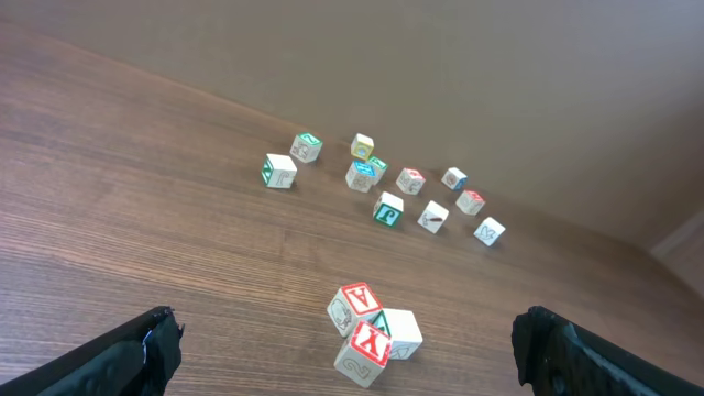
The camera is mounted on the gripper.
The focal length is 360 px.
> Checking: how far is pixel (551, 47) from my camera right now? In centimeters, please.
56.8 cm
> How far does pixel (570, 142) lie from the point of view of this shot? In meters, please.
0.679 m
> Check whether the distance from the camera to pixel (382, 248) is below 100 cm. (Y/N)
Y
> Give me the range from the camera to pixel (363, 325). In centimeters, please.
27.5 cm
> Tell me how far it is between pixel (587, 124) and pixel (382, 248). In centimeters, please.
51.2 cm
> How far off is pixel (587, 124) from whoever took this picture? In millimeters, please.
661 mm
